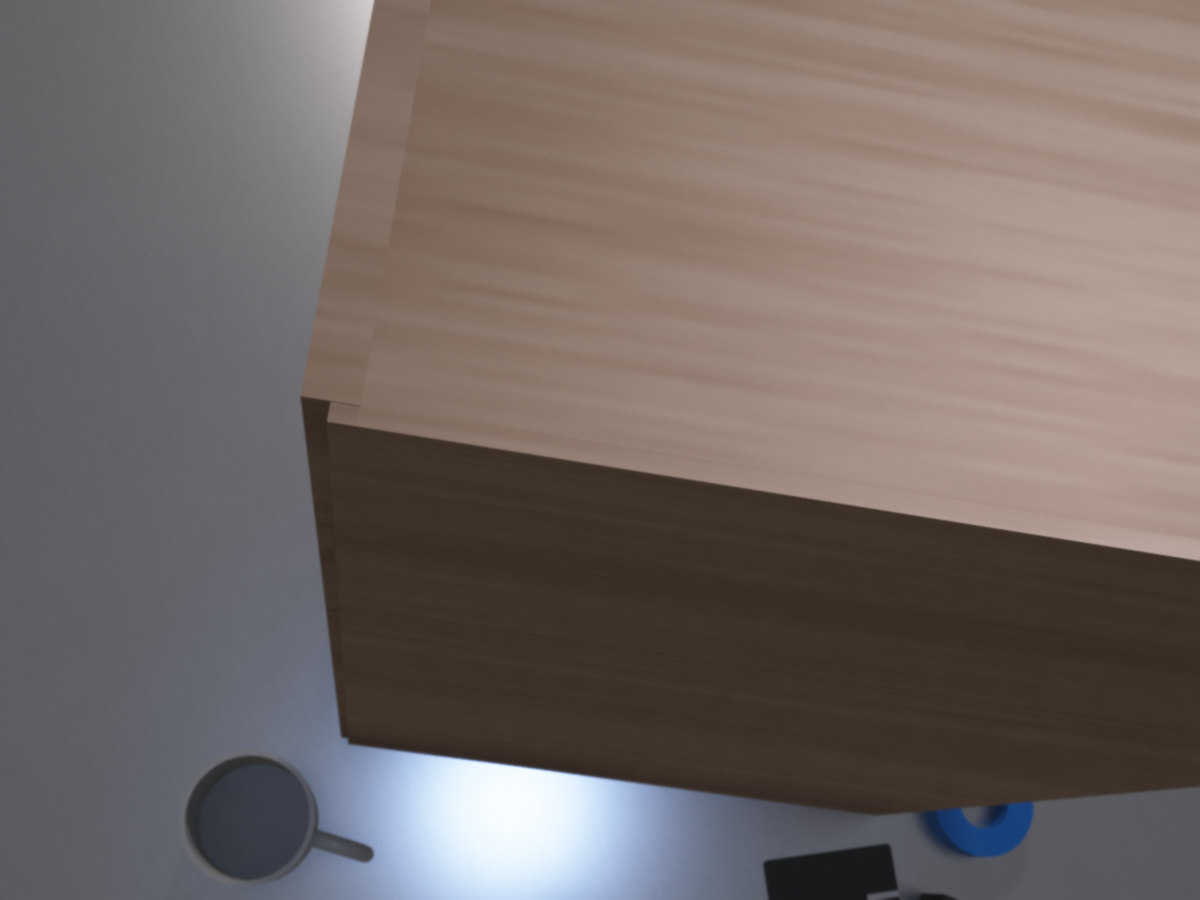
please estimate depth for the mug at (255, 820) -> Roughly 92.0 centimetres.
For point (628, 763) and point (715, 259), whose distance to the camera is larger? -> Point (628, 763).
From the camera, how far is point (311, 512)? -> Roughly 97.8 centimetres.
For this image, determine the depth of point (715, 346). -> Roughly 26.8 centimetres.
Give me the depth of point (528, 237). -> Roughly 26.7 centimetres.
How far is it from point (528, 237) over to the mug at (255, 820)? -> Roughly 73.0 centimetres.
Does the gap between the lens and point (761, 798) exceed 67 centimetres? Write 1 for yes and 0 for no. -> 1
